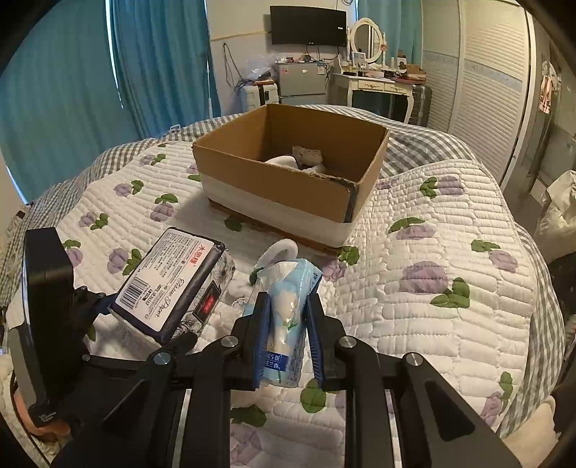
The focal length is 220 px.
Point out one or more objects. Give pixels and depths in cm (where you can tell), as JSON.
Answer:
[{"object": "open cardboard box", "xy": [288, 194], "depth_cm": 22.3}, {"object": "mirror", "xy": [365, 41]}, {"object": "small light blue tissue packet", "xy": [284, 324], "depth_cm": 9.9}]

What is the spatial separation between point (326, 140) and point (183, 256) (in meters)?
0.285

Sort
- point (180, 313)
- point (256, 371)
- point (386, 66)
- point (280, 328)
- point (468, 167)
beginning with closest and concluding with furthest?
point (256, 371) < point (280, 328) < point (180, 313) < point (468, 167) < point (386, 66)

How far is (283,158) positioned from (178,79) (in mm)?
2029

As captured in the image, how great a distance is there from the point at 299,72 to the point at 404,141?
1.557 m

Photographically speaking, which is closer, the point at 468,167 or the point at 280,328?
the point at 280,328

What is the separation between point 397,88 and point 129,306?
7.583ft

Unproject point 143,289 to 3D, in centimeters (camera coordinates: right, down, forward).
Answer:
(-13.2, 4.4, 16.8)

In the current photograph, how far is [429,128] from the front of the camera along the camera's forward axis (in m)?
1.899

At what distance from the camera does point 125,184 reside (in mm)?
352

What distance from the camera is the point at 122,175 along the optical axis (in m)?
0.367

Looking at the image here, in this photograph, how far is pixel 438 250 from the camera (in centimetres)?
18.8

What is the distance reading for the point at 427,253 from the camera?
18.9 cm

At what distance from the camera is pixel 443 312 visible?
132mm

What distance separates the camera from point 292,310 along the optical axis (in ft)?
0.339

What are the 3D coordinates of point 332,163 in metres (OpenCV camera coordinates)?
(0.078, -0.135, 0.366)

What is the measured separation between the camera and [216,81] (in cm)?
156.5

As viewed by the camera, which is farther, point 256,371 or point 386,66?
point 386,66
